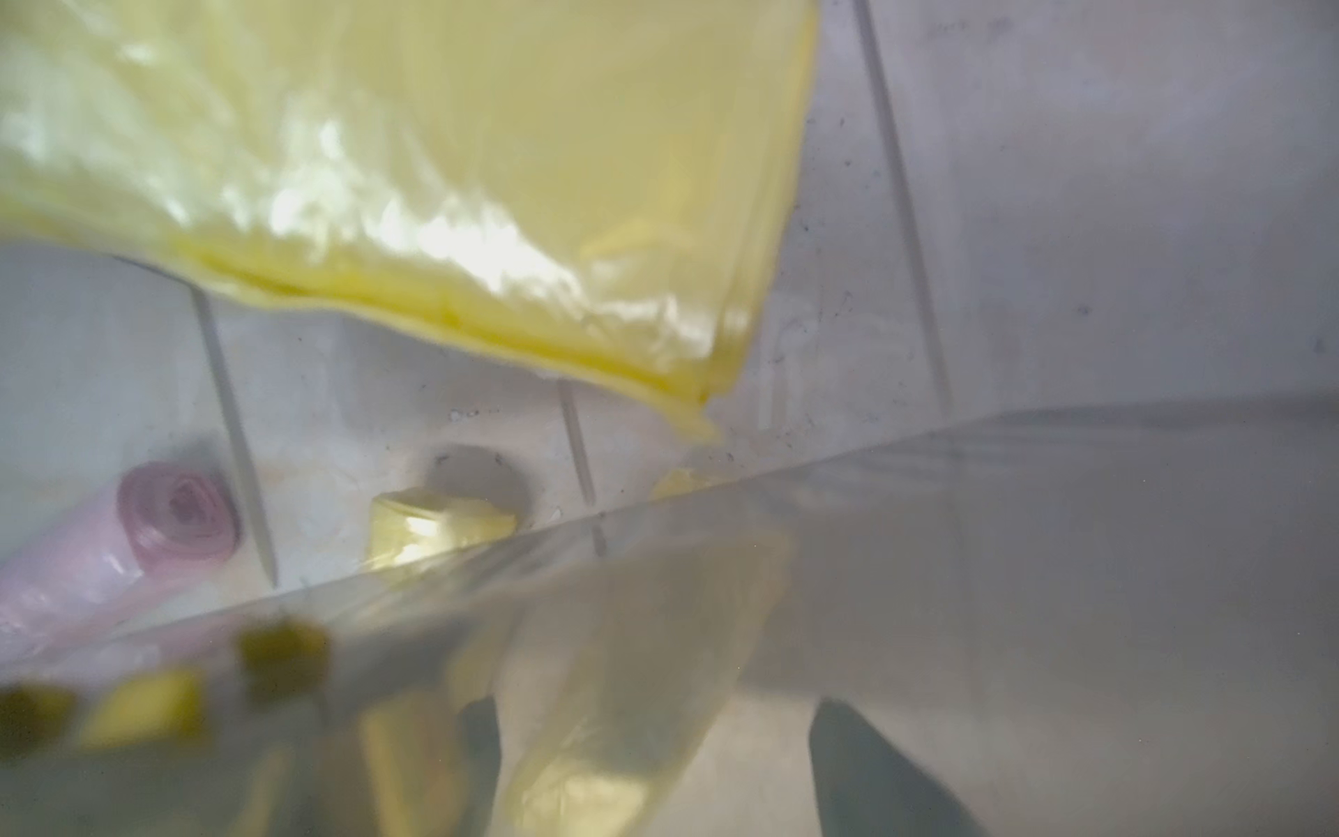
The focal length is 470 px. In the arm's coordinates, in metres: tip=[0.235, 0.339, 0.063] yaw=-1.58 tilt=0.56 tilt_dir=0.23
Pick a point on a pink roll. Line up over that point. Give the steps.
Pink roll: at (150, 536)
Where the gripper would land: (687, 635)
Gap right in the picture ≈ -0.157 m
Gap up in the picture ≈ 0.028 m
Picture right, in the arm's axes = (cos(yaw), sin(yaw)) = (cos(-1.58), sin(-1.58)) = (-0.009, -1.000)
Picture up, in the arm's axes = (-sin(yaw), cos(yaw)) = (1.000, -0.009)
Move = gap right × picture right + gap up × picture up = -0.157 × (-0.009, -1.000) + 0.028 × (1.000, -0.009) = (0.029, 0.157) m
Target = tip + move = (0.235, 0.339) + (0.029, 0.157) = (0.264, 0.496) m
Length of the move = √(0.029² + 0.157²) = 0.160 m
Lined up before moving (within 0.02 m)? 0.160 ≥ 0.02, so no
